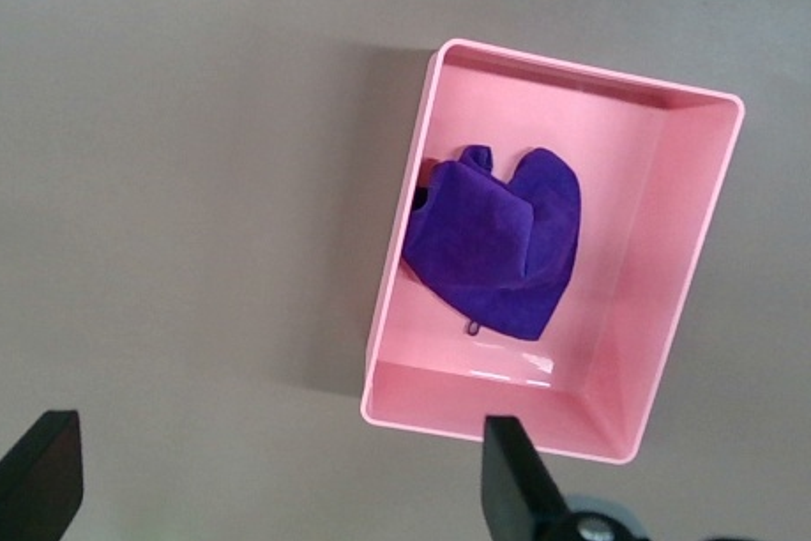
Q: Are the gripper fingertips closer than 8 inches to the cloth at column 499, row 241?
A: no
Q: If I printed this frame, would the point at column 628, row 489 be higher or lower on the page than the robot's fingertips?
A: lower
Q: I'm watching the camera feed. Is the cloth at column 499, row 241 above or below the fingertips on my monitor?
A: above
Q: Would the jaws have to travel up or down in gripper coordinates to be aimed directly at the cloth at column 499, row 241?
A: down
